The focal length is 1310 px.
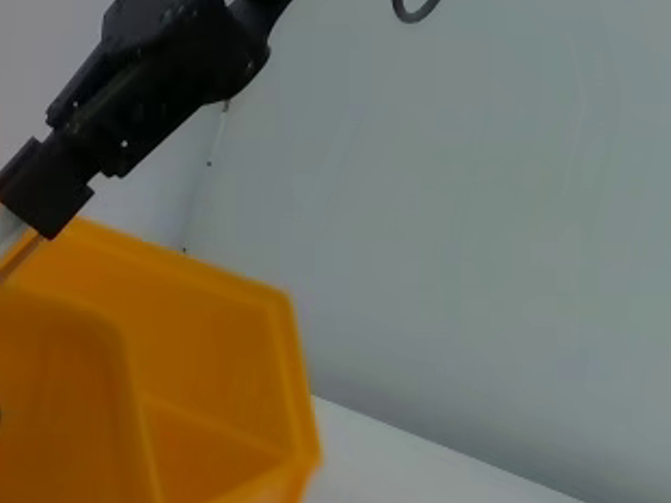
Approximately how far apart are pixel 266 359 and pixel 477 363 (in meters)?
0.35

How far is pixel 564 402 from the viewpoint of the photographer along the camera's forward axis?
847 millimetres

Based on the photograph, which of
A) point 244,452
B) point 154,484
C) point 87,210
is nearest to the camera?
point 154,484

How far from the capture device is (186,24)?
1.101 ft

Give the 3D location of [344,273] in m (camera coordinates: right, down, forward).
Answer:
(0.006, 0.015, 0.897)

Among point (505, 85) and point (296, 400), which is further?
point (505, 85)

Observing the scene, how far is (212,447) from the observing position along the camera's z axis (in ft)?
1.77

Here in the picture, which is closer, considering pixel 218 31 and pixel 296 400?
pixel 218 31

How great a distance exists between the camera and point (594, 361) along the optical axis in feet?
2.76

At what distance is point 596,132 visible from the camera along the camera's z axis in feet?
2.74

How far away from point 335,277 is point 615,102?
22.3 cm

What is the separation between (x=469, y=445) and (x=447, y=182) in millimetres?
175

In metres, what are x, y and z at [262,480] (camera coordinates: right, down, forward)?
(-0.027, 0.085, 0.495)

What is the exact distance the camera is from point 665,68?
0.82m

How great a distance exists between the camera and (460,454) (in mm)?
834

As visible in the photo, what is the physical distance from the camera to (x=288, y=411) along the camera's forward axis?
21.02 inches

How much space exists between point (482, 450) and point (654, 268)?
165 millimetres

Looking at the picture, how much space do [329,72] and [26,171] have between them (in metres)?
0.57

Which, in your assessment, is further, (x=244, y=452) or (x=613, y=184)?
(x=613, y=184)

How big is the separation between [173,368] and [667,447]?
1.311 feet

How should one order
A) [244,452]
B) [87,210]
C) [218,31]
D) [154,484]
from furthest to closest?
[87,210], [244,452], [154,484], [218,31]

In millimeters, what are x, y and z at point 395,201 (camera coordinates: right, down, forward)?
(41, -34, 883)

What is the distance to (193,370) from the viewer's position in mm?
546
